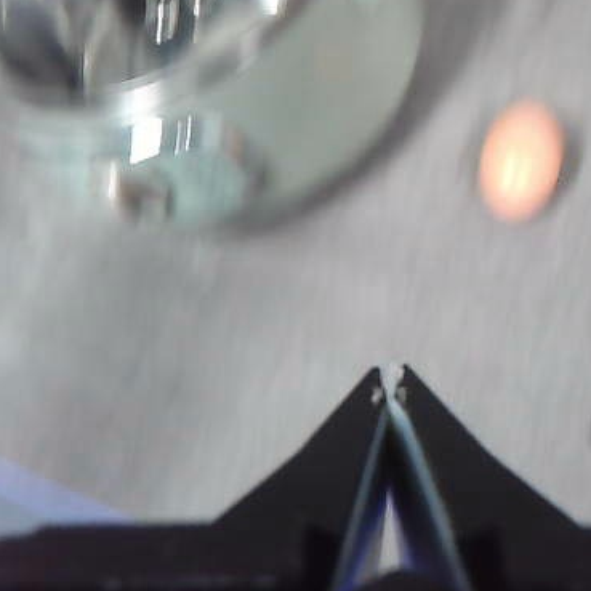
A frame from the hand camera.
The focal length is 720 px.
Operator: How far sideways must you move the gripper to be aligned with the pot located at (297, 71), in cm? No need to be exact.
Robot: Left by 4 cm
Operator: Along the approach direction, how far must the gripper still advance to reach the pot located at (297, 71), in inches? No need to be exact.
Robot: 9 in
